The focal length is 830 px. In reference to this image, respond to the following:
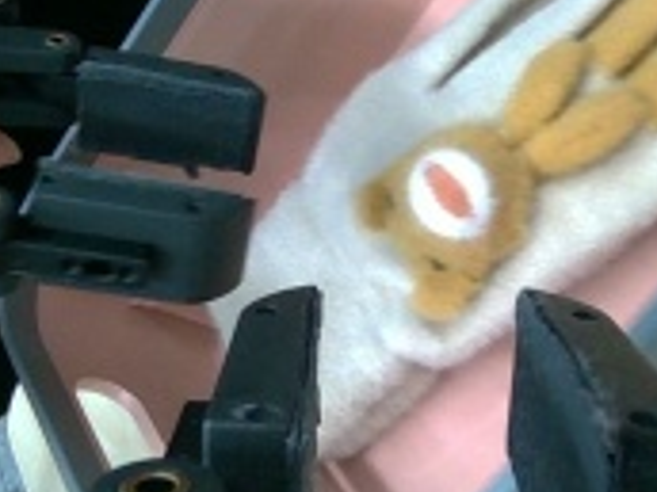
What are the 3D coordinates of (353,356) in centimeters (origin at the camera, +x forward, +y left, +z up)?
(22.7, -0.7, -3.1)

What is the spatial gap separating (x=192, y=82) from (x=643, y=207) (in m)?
0.110

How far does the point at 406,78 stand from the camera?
0.245 m

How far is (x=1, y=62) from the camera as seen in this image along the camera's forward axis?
0.184 meters

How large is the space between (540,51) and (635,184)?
4.6 centimetres

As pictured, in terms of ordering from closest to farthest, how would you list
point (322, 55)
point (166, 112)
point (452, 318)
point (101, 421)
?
point (166, 112)
point (452, 318)
point (101, 421)
point (322, 55)

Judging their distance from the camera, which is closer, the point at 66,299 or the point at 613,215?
the point at 613,215

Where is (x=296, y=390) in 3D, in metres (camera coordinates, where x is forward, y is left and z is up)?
(0.076, 0.003, -0.013)

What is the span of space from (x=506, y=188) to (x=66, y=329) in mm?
155

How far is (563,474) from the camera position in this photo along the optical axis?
0.082 m

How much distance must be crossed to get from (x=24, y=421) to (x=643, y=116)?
1.053 ft

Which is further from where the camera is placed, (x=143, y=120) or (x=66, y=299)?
(x=66, y=299)

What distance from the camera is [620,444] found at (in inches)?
2.74

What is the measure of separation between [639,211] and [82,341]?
0.179 m

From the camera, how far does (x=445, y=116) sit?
9.01 inches

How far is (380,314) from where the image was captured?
0.740ft

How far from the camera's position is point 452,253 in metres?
0.202

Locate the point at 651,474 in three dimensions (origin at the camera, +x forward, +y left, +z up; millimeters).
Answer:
(70, -28, -20)

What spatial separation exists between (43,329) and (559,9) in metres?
0.185

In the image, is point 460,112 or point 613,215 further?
point 460,112

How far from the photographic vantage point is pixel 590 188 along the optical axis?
0.669 feet

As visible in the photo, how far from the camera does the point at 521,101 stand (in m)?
0.214

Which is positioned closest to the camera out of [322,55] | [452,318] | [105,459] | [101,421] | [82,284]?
[82,284]
